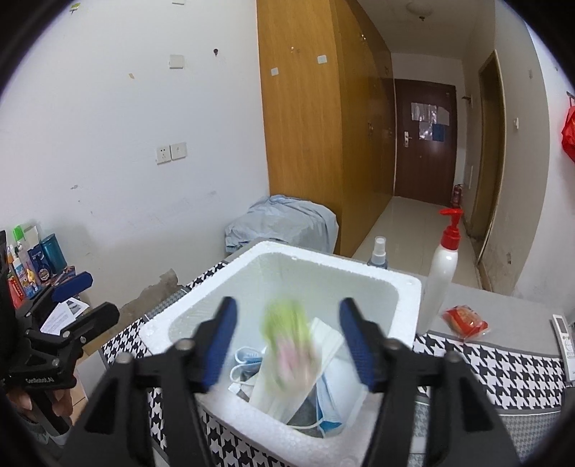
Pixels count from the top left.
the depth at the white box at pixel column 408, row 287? 166 millimetres.
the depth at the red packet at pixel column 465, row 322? 262 millimetres.
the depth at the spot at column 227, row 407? 91 millimetres.
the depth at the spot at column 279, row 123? 1368 millimetres.
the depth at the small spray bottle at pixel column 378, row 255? 323 millimetres.
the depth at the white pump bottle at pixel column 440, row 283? 244 millimetres.
